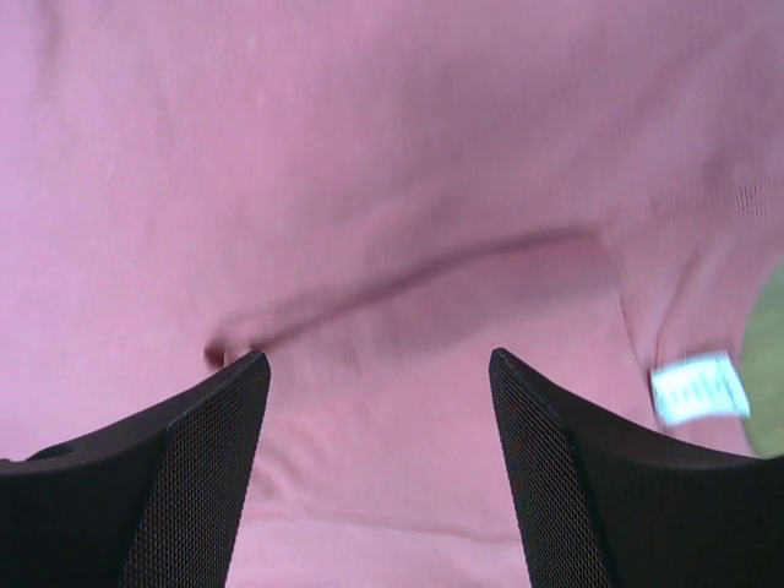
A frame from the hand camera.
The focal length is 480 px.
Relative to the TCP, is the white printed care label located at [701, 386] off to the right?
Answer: yes
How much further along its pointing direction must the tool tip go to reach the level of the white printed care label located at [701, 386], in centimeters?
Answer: 1.8
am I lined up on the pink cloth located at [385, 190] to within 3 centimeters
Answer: yes
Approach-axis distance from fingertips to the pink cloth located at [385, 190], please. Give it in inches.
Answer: 2.7
